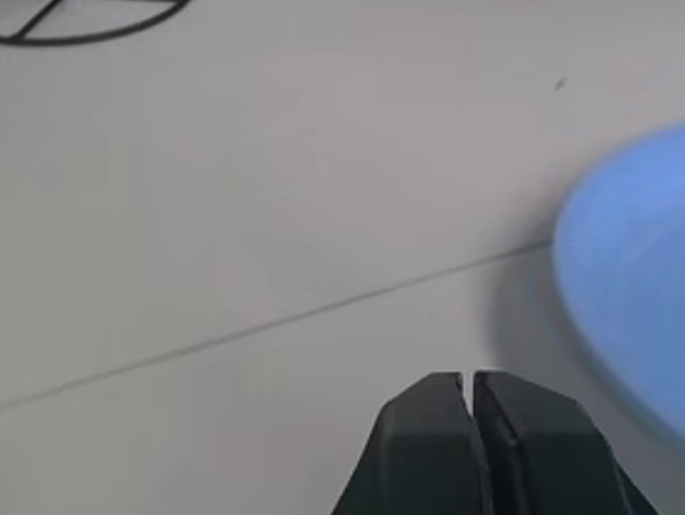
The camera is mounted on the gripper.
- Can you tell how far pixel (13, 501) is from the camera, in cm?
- 24.3cm
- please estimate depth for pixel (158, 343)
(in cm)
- 29.0cm
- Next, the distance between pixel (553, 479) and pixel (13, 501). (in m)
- 0.203m
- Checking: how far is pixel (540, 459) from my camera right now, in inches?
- 2.9in
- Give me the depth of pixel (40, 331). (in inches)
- 11.7in
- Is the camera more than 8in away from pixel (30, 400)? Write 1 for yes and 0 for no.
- 1
